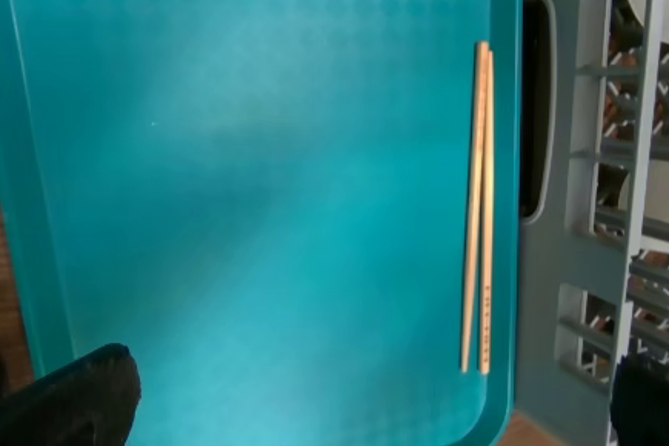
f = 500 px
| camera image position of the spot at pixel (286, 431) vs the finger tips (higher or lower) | lower |
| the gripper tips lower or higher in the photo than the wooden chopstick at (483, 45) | lower |
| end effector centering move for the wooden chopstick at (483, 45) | 3 inches right / 1 inch up |
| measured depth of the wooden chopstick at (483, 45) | 13 inches |
